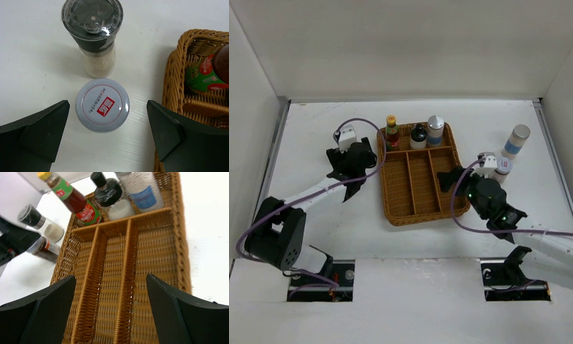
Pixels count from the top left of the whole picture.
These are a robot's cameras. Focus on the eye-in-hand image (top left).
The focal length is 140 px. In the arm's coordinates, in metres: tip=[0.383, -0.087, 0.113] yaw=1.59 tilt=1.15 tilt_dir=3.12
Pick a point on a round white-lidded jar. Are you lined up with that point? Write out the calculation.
Round white-lidded jar: pixel (102, 105)
Spot straight below the gripper: (107, 104)
Error right in the picture ~ -0.005 m
Error up in the picture ~ -0.001 m
Picture right, in the arm's axes = (cos(yaw), sin(yaw)) = (cos(1.59), sin(1.59)) = (-0.019, 1.000)
Picture up, in the arm's axes = (-sin(yaw), cos(yaw)) = (-1.000, -0.019)
Move = error right * picture right + error up * picture up = -0.005 * (-0.019, 1.000) + (-0.001) * (-1.000, -0.019) = (0.001, -0.005) m
Goal = tip + move = (0.383, -0.087) + (0.001, -0.005) = (0.384, -0.092) m
Distance to move = sqrt(0.001**2 + (-0.005)**2) = 0.005 m
Lined up (within 0.02 m)? 0.005 < 0.02, so yes
